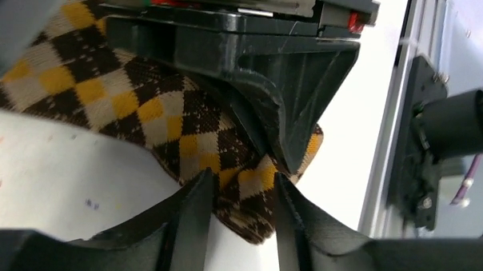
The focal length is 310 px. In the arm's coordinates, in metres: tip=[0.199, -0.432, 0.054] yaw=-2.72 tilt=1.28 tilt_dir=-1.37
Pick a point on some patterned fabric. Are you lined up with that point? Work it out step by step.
Patterned fabric: pixel (121, 95)
Where the gripper would land, going straight down: (203, 189)
Gap right in the picture ≈ -0.054 m
Gap up in the picture ≈ 0.039 m
Picture right, in the arm's axes = (cos(yaw), sin(yaw)) = (cos(-2.72), sin(-2.72)) = (-0.912, -0.409)
Picture up, in the arm's axes = (-sin(yaw), cos(yaw)) = (0.409, -0.912)
Move = gap right × picture right + gap up × picture up = -0.054 × (-0.912, -0.409) + 0.039 × (0.409, -0.912) = (0.065, -0.013) m
Goal = tip + move = (0.199, -0.432) + (0.065, -0.013) = (0.264, -0.445) m
Distance to move = √(0.065² + (-0.013)²) = 0.066 m
Lined up (within 0.02 m)? 0.066 ≥ 0.02, so no
